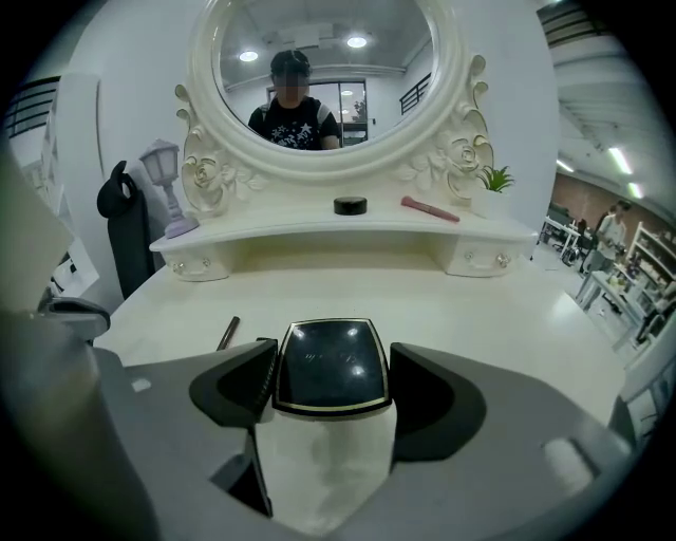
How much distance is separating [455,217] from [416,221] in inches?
2.07

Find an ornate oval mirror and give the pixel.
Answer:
(329,75)

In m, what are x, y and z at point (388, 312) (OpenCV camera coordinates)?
(0.062, 0.055, 0.182)

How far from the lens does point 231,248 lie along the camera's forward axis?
0.267 meters

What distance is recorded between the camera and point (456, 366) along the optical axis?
0.202 ft

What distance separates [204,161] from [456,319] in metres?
0.493

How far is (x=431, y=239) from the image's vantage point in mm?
264

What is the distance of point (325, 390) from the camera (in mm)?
84

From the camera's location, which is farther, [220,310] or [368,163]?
[368,163]

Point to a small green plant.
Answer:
(495, 181)

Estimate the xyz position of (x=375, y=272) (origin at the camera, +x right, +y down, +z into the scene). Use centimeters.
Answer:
(6.3, 0.9, 25.0)

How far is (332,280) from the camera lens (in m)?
0.240

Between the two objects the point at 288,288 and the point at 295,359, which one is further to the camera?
the point at 288,288

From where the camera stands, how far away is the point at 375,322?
6.72 inches

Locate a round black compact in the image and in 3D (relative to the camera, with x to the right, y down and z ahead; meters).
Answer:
(349, 206), at (0.018, -0.082, 0.211)

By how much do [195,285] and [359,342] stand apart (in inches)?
12.32

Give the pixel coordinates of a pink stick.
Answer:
[430, 210]

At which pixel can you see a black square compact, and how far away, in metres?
[330,367], 0.094 metres

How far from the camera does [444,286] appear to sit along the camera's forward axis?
0.209m

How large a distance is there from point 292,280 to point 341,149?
9.00 inches

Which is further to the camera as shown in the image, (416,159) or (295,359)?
(416,159)

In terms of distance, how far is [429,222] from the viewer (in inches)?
7.18
